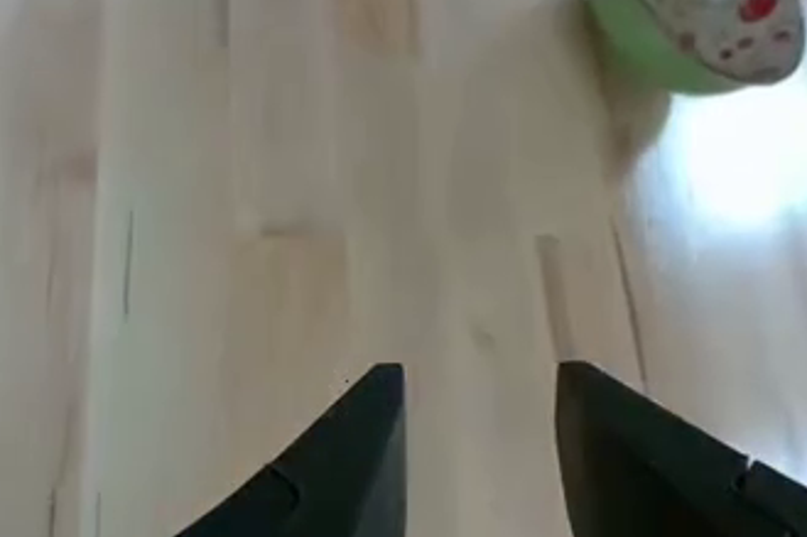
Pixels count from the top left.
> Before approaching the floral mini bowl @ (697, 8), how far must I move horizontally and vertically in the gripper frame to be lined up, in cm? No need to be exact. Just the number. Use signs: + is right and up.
[14, 4]
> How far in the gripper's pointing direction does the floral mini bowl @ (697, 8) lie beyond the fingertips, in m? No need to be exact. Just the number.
0.35
